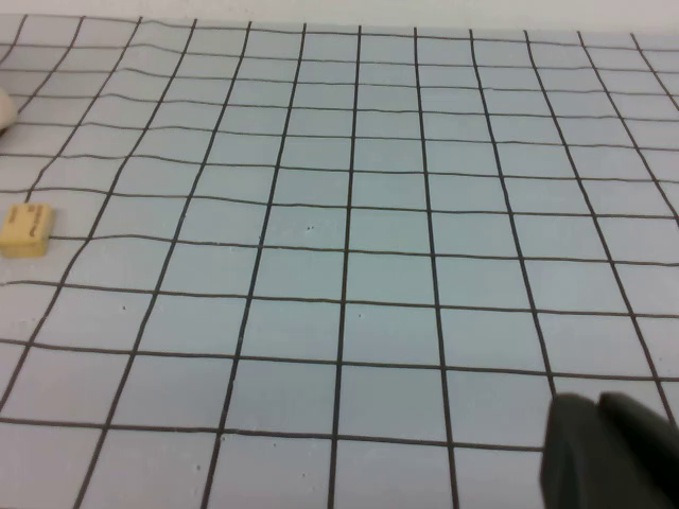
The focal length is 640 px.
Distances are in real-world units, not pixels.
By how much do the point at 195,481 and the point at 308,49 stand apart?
1.258 ft

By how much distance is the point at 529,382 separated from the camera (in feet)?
0.977

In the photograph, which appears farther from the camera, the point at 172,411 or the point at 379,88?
the point at 379,88

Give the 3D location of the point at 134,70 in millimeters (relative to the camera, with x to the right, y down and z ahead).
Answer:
(-154, -150, 491)

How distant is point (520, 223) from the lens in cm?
38.1

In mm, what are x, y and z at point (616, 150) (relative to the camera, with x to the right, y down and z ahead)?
(190, -81, 441)

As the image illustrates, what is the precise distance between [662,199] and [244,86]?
298 mm

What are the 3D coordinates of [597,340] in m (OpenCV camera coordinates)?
(0.128, 0.036, 0.318)

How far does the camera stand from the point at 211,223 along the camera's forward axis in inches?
14.51

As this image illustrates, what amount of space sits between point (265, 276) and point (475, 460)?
14.1 centimetres

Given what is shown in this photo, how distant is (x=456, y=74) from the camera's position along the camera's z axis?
0.509 metres

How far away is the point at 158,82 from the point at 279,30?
0.127 metres

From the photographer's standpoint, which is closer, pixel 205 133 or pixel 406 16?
pixel 205 133

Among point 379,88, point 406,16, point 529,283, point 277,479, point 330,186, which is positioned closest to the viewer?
point 277,479

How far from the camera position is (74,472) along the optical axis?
25.6 cm

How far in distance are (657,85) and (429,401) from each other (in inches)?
14.44

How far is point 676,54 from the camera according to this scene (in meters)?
0.550

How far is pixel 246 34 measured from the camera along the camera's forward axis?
1.783ft

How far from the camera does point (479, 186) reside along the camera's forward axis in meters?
0.406

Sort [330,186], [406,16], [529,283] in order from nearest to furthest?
1. [529,283]
2. [330,186]
3. [406,16]

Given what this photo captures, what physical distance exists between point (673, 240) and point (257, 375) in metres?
0.253

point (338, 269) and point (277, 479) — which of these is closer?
point (277, 479)

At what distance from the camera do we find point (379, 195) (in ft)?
1.295
